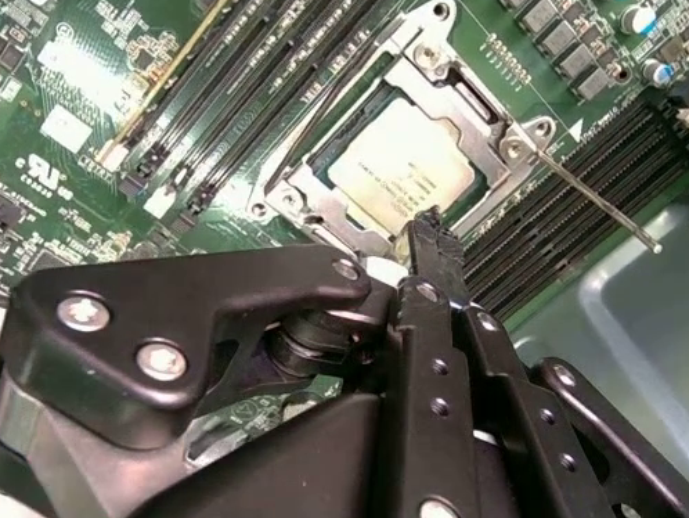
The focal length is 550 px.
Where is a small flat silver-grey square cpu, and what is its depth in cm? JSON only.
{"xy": [400, 169], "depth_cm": 19.5}
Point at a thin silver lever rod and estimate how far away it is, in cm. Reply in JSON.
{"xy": [599, 202], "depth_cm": 20.9}
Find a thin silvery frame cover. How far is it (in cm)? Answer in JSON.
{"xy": [478, 111], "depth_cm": 19.0}
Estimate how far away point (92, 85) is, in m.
0.180
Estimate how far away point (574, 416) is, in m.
0.110
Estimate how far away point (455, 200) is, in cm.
20.7
